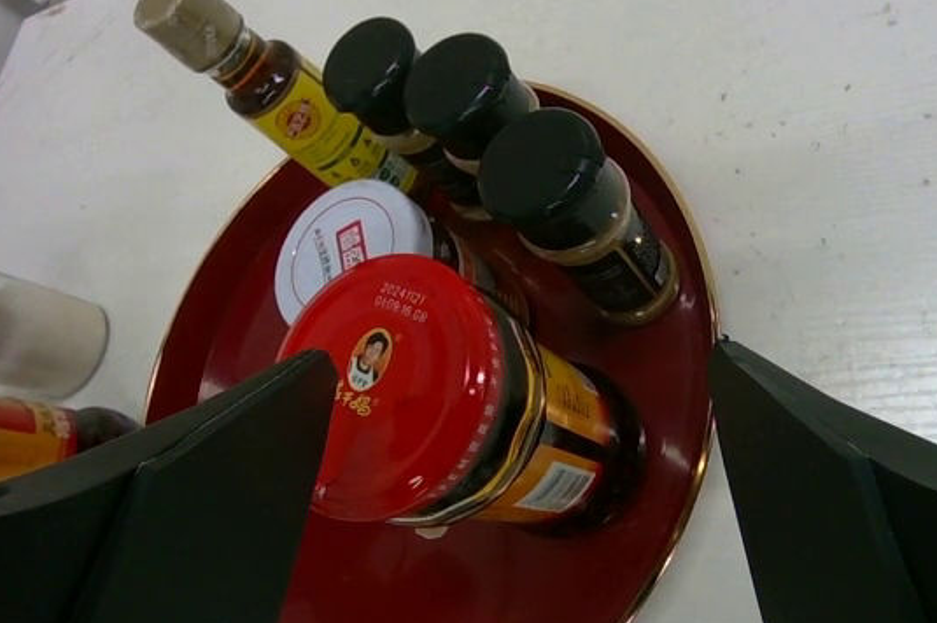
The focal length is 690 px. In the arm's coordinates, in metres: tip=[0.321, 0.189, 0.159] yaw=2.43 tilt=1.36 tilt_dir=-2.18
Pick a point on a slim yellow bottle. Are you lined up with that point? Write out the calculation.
Slim yellow bottle: at (272, 86)
Where the gripper would land if lowered straight down: (681, 465)
Error right in the image ~ -0.123 m
Error up in the image ~ 0.143 m
Image right, in the arm's axes = (cos(yaw), sin(yaw)) = (cos(2.43), sin(2.43)) = (-0.757, 0.653)
Image up, in the arm's axes = (-sin(yaw), cos(yaw)) = (-0.653, -0.757)
Move = error right * image right + error up * image up = -0.123 * (-0.757, 0.653) + 0.143 * (-0.653, -0.757) = (0.000, -0.189) m
New position = tip + move = (0.321, 0.189) + (0.000, -0.189) = (0.321, 0.000) m
Length of the move = sqrt(0.000**2 + (-0.189)**2) = 0.189 m
Lined up (within 0.02 m)? 0.189 >= 0.02, so no
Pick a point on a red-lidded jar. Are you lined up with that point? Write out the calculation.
Red-lidded jar: at (459, 422)
Where the gripper would land if lowered straight down: (681, 465)
Error right in the image ~ -0.016 m
Error up in the image ~ -0.011 m, after correcting for the viewing angle (in raw pixels, the point is above the landing spot)
Image right, in the arm's axes = (cos(yaw), sin(yaw)) = (cos(2.43), sin(2.43)) = (-0.757, 0.653)
Image up, in the arm's axes = (-sin(yaw), cos(yaw)) = (-0.653, -0.757)
Move = error right * image right + error up * image up = -0.016 * (-0.757, 0.653) + (-0.011) * (-0.653, -0.757) = (0.019, -0.002) m
New position = tip + move = (0.321, 0.189) + (0.019, -0.002) = (0.340, 0.187) m
Length of the move = sqrt(0.019**2 + (-0.002)**2) = 0.019 m
Lined up (within 0.02 m)? 0.019 < 0.02, so yes
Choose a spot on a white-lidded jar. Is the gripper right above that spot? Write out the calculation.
White-lidded jar: at (361, 221)
Where the gripper would land if lowered straight down: (681, 465)
Error right in the image ~ -0.080 m
Error up in the image ~ 0.075 m
Image right, in the arm's axes = (cos(yaw), sin(yaw)) = (cos(2.43), sin(2.43)) = (-0.757, 0.653)
Image up, in the arm's axes = (-sin(yaw), cos(yaw)) = (-0.653, -0.757)
Move = error right * image right + error up * image up = -0.080 * (-0.757, 0.653) + 0.075 * (-0.653, -0.757) = (0.012, -0.109) m
New position = tip + move = (0.321, 0.189) + (0.012, -0.109) = (0.333, 0.080) m
Length of the move = sqrt(0.012**2 + (-0.109)**2) = 0.110 m
Lined up (within 0.02 m)? 0.110 >= 0.02, so no
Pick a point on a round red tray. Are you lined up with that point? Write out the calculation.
Round red tray: at (494, 602)
Where the gripper would land if lowered straight down: (681, 465)
Error right in the image ~ -0.081 m
Error up in the image ~ -0.045 m
Image right, in the arm's axes = (cos(yaw), sin(yaw)) = (cos(2.43), sin(2.43)) = (-0.757, 0.653)
Image up, in the arm's axes = (-sin(yaw), cos(yaw)) = (-0.653, -0.757)
Move = error right * image right + error up * image up = -0.081 * (-0.757, 0.653) + (-0.045) * (-0.653, -0.757) = (0.091, -0.019) m
New position = tip + move = (0.321, 0.189) + (0.091, -0.019) = (0.412, 0.170) m
Length of the move = sqrt(0.091**2 + (-0.019)**2) = 0.093 m
Lined up (within 0.02 m)? 0.093 >= 0.02, so no
